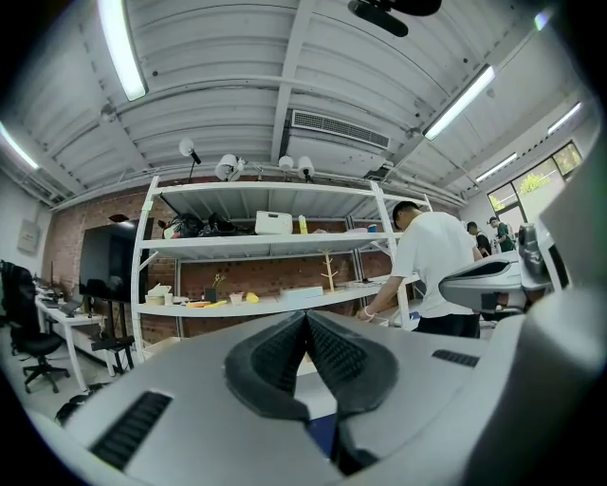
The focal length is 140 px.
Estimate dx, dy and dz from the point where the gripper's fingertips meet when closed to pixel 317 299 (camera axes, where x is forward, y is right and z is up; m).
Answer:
(0.728, 0.072, -0.294)

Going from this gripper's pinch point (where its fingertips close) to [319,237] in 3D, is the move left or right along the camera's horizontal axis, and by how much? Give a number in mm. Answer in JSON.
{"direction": "right", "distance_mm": 93}

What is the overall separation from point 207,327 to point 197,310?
74.7 centimetres

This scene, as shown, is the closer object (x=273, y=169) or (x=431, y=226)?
(x=431, y=226)

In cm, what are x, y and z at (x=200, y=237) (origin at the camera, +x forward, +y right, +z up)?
(76.5, -63.2, 3.0)

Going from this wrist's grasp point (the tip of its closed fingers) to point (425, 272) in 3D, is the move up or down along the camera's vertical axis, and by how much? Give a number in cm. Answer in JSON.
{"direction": "down", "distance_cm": 10.2}

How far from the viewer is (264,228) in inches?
35.76

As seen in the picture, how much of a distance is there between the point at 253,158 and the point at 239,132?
43.5cm

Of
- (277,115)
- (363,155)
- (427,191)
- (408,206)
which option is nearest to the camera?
(408,206)

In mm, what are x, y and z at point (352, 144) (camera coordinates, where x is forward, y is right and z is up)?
(1467, 575, 1170)

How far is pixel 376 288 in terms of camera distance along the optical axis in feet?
3.13

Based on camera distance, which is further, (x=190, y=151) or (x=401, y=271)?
(x=190, y=151)

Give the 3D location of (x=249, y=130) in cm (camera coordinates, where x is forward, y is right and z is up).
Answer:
(136.8, -63.5, 131.8)

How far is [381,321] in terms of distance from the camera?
95.5cm

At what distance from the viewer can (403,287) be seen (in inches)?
40.39

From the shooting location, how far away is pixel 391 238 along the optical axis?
112.4 centimetres

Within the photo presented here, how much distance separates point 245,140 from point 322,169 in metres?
1.07

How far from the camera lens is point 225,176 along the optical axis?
1.04 meters

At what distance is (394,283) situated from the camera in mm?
684

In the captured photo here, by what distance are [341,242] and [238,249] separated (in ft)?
2.62

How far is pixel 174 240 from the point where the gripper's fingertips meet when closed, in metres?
1.01

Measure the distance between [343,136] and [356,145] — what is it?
0.871 feet

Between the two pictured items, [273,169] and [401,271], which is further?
[273,169]

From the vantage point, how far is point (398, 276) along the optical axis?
0.68 m

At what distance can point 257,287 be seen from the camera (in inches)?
53.22

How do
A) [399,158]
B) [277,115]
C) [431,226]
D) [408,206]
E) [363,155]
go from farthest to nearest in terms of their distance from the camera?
1. [399,158]
2. [363,155]
3. [277,115]
4. [408,206]
5. [431,226]

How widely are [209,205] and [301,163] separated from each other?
2.956ft
